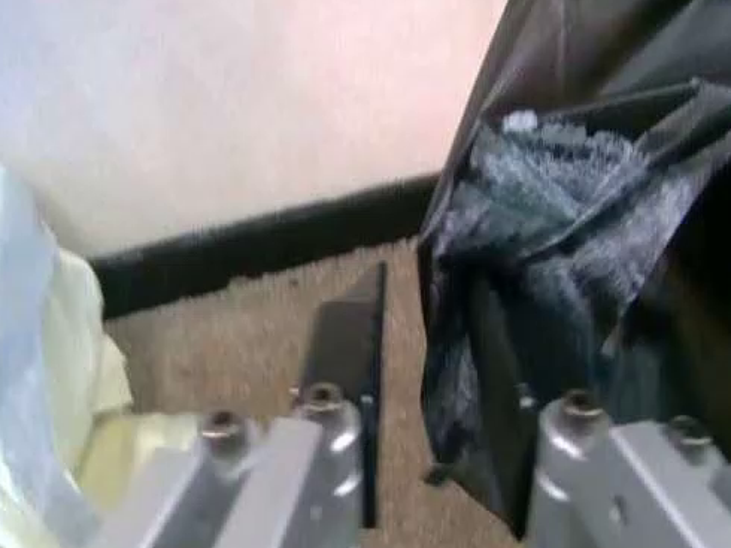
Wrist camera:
Could you check if the spot at (291,88) is closer to the camera than 8 inches? True or false?
false
How far does the spot at (264,197) lie from the point of view of this shot?
17.8 inches
What's the distance from my viewpoint to the spot at (228,162)?
16.9 inches
Is the spot at (24,238) or the spot at (164,375) the nearer one?
the spot at (24,238)
Estimate, in the real 3D scene, the distance from the spot at (78,221) to the spot at (24,238).
3.8 inches
Distance of the spot at (78,221) from the lens?
17.0 inches
How far is the spot at (449,75) from me, looking through this camera?
16.6 inches
